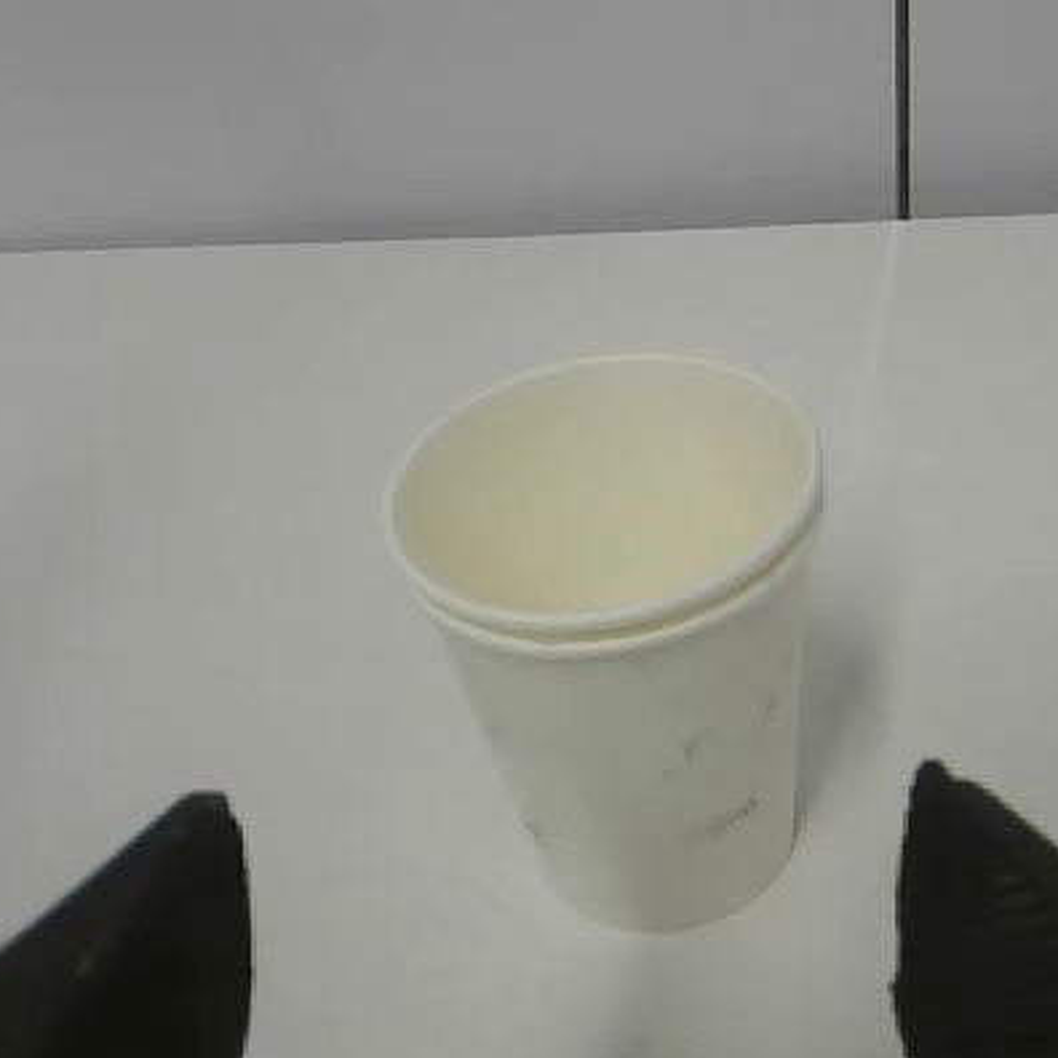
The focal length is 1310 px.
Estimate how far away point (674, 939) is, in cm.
24.8
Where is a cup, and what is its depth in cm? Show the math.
Position in the image: (605, 522)
Edge pixels: (544, 369), (782, 862)
Size in the image = √((782 − 544)² + (862 − 369)²) = 547 px
Actual size ≈ 10.3 cm
Distance from the camera = focal length × actual size ÷ size in the image = 1310 × 10.3 ÷ 547 = 24.7 cm
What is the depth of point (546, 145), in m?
0.490
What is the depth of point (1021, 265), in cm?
41.7
